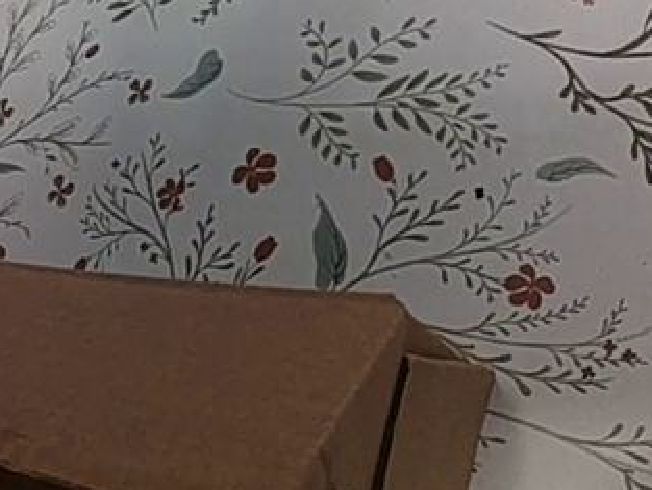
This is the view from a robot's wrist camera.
[INFO] range to the spot at (238,382): 107 mm.
[INFO] the spot at (359,140) vs the spot at (80,92) farther: The spot at (80,92).
[INFO] the spot at (80,92)–the spot at (317,130) distance: 118 mm.
[INFO] the spot at (578,340) distance to camera: 204 mm.
[INFO] depth to the spot at (238,238): 252 mm.
[INFO] sensor-to-spot at (317,130) distance: 249 mm.
